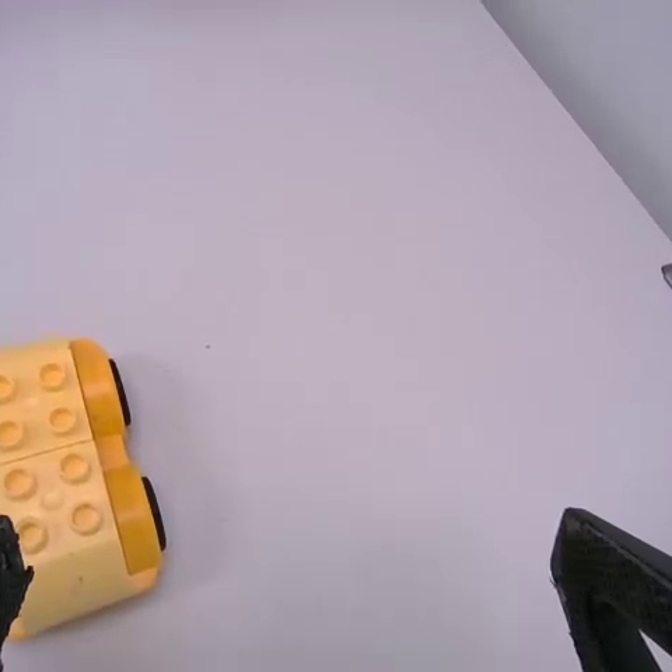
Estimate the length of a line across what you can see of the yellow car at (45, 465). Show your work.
Actual span ≈ 9.0 cm
Edges: (11, 348), (90, 614)
Span in pixels = √((90 - 11)² + (614 - 348)²) = 277 px
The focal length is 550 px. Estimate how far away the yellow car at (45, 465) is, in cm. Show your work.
Depth = focal length × actual span / span in pixels = 550 × 9.0 / 277 = 17.9 cm
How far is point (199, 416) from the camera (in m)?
0.23
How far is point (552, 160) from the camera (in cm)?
37.5
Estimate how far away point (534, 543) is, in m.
0.24
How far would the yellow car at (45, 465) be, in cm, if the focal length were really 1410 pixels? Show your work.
Depth = focal length × actual span / span in pixels = 1410 × 9.0 / 277 = 45.8 cm
